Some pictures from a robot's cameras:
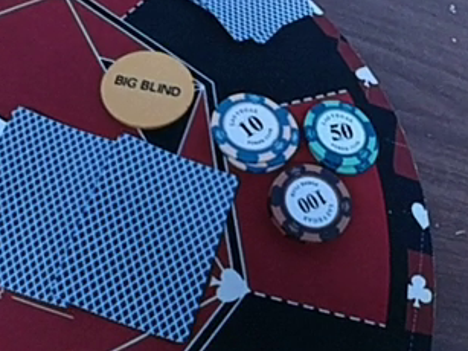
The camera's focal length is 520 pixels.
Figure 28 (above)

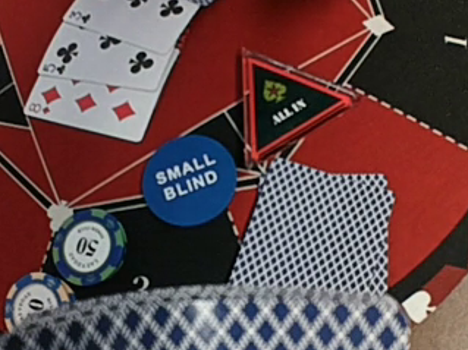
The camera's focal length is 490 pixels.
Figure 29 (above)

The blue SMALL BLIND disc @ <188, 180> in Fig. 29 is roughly 48 mm across.
